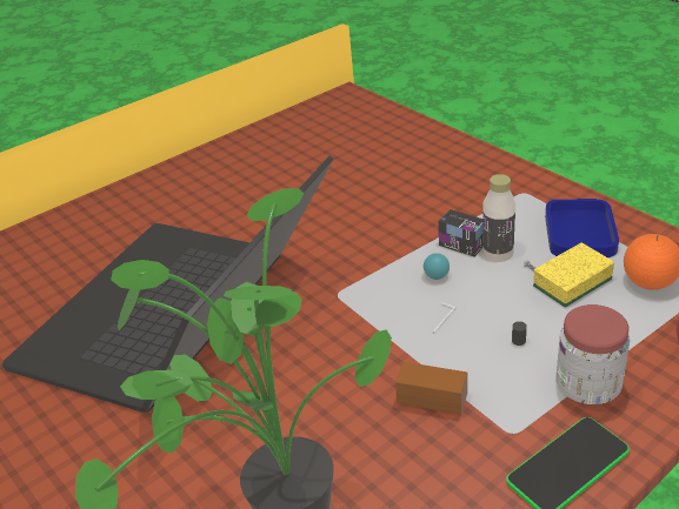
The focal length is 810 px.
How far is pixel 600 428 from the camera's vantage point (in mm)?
938

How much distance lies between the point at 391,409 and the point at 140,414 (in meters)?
0.318

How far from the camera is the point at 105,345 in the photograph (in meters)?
1.143

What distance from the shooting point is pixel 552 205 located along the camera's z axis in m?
1.306

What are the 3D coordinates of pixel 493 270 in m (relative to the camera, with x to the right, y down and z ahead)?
(0.233, 0.025, 1.208)

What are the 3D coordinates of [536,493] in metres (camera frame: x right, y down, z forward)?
(0.217, 0.265, 0.877)

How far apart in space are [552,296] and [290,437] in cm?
50.1

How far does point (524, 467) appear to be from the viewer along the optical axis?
2.973ft

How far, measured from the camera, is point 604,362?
0.928 meters

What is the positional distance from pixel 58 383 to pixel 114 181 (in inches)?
20.66

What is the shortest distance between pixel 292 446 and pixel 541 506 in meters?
0.279

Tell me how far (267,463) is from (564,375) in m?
0.379

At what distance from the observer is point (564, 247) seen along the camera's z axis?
1.205 meters

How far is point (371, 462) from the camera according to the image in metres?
0.946

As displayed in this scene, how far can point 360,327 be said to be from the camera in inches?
44.78

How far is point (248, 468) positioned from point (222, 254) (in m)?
0.499

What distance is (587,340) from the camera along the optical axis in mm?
927

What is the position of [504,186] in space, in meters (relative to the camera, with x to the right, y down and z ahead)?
(0.238, -0.099, 1.154)
